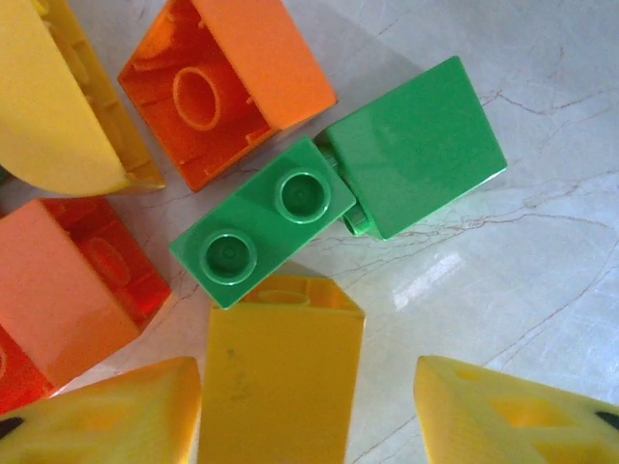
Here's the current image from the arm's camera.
pixel (392, 93) depth (from camera): 0.090 meters
the yellow lego brick seen at (277, 405) depth (from camera): 0.079 meters
pixel (586, 174) depth (from camera): 0.117 meters
pixel (483, 342) depth (from camera): 0.118 meters
pixel (599, 331) depth (from camera): 0.124 meters
pixel (304, 228) depth (from camera): 0.067 meters
pixel (192, 435) range from camera: 0.090 meters
